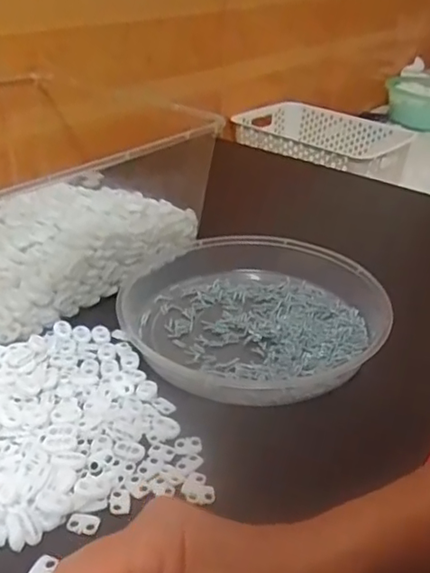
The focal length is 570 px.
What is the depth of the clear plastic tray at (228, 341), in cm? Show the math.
Edges: (118, 320), (393, 320)
True size ≈ 24.8 cm
Apparent size = 393 − 118 = 275 px
Depth = focal length × true size / apparent size = 570 × 24.8 / 275 = 51.4 cm
